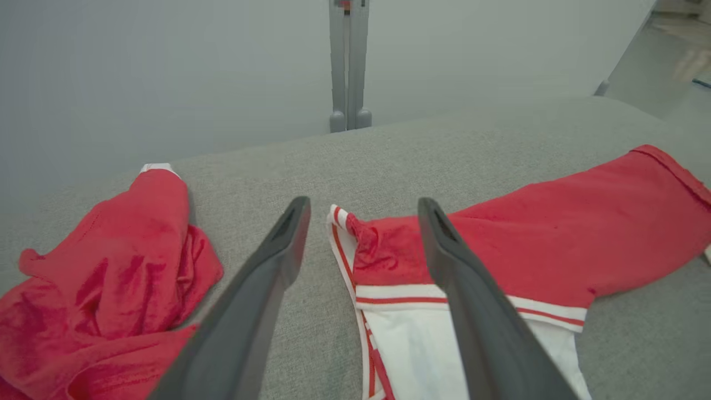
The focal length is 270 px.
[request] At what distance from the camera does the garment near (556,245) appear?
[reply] 22.3 centimeters
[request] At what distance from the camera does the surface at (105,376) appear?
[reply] 14.5 centimeters
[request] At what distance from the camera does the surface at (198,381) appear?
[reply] 5.0 centimeters
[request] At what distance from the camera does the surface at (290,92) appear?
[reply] 61.6 centimeters
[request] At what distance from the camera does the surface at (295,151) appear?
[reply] 35.8 centimeters
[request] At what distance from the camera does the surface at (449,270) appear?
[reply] 7.7 centimeters
